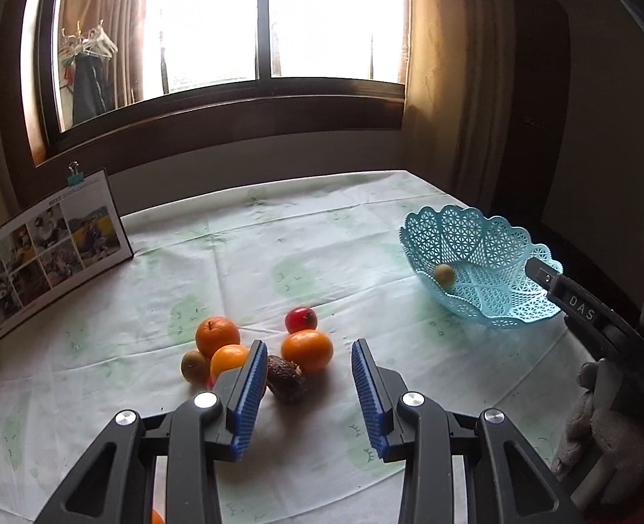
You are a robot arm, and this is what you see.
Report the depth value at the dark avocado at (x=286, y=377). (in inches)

I'd estimate 7.0 inches.

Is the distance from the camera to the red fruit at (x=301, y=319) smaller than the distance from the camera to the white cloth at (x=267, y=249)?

yep

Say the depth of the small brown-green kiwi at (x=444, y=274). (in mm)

279 millimetres.

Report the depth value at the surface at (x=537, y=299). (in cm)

Approximately 25.0 centimetres.

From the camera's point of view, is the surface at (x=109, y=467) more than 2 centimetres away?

yep

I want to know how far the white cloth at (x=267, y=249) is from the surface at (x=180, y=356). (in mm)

Best guess: 182 millimetres.

